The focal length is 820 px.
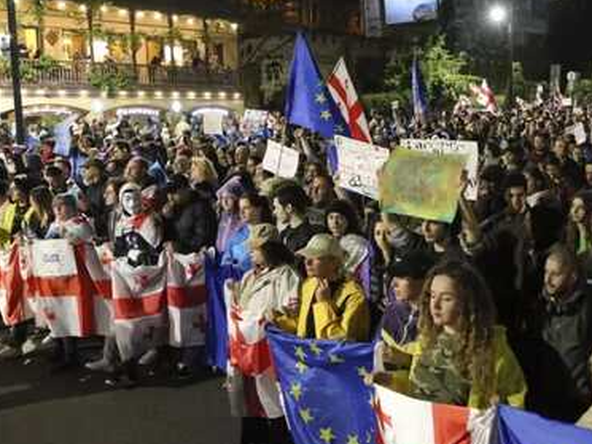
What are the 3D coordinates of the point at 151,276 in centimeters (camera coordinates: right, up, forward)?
(-128, -48, 756)

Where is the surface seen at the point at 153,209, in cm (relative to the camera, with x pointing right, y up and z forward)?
(-133, 12, 791)

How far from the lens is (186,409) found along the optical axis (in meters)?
6.80

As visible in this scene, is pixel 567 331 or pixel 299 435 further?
pixel 299 435

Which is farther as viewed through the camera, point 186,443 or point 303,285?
point 186,443

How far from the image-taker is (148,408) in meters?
6.88

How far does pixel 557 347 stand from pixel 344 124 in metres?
5.05

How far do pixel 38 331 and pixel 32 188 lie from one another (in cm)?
154

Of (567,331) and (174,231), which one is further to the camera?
(174,231)

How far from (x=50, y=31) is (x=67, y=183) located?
2729 cm

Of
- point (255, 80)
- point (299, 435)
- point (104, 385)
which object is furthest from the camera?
point (255, 80)

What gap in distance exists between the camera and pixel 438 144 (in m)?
7.77

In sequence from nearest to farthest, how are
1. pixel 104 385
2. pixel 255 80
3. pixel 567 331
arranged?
pixel 567 331
pixel 104 385
pixel 255 80

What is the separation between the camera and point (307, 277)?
5.29 metres

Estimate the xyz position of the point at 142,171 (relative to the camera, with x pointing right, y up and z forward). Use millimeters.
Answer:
(-1703, 571, 9426)

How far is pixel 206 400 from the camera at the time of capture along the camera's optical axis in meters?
7.02

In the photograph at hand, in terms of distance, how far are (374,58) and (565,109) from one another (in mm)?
21692

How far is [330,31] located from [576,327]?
47.4m

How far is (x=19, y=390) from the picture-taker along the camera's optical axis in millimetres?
7564

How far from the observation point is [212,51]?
44857 mm

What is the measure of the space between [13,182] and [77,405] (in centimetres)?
320

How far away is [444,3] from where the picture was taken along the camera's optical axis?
193ft

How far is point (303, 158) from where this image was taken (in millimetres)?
12546
